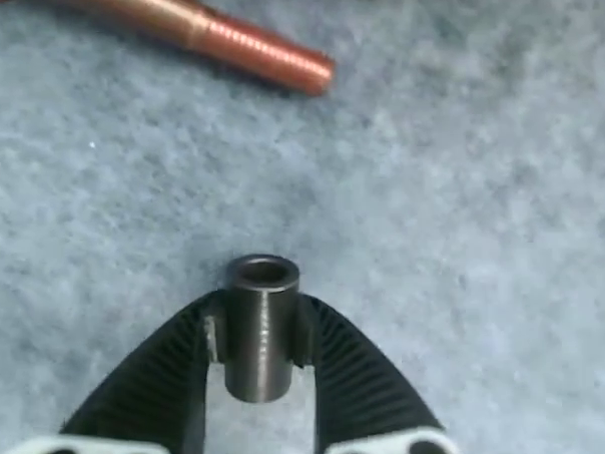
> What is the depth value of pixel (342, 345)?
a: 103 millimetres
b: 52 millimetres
a
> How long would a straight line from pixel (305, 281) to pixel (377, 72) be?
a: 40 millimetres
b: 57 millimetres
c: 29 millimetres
b
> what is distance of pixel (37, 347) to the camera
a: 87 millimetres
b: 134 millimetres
b
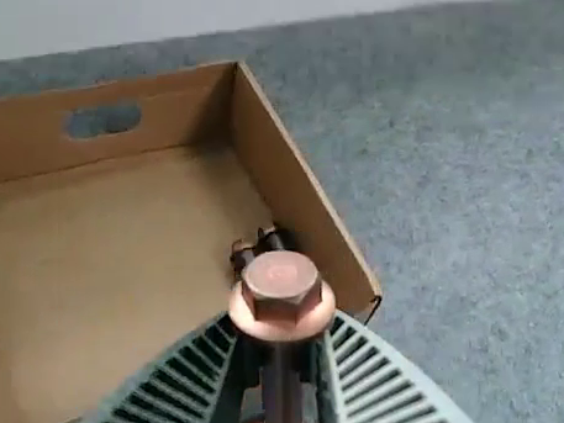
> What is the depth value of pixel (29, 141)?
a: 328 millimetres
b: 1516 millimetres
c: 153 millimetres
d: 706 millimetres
a
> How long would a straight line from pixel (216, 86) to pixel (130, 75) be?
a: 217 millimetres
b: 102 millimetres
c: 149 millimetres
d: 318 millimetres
b
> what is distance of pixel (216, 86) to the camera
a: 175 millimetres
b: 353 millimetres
b
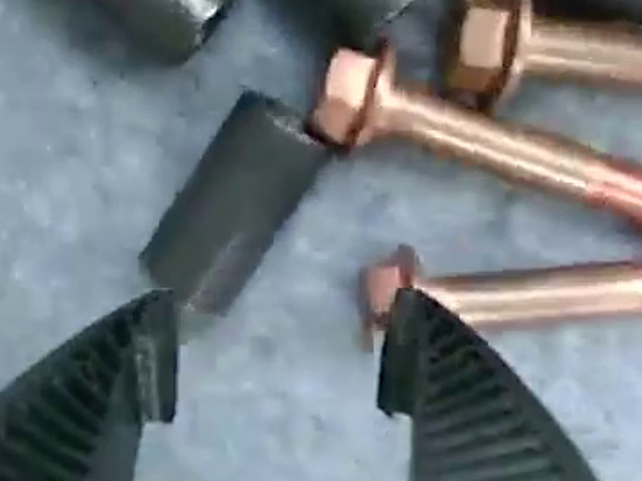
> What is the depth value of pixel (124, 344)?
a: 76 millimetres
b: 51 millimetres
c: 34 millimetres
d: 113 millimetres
d
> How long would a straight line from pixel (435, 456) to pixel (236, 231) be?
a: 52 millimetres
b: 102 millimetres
a
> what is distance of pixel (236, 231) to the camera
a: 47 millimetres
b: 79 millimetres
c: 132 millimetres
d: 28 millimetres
c
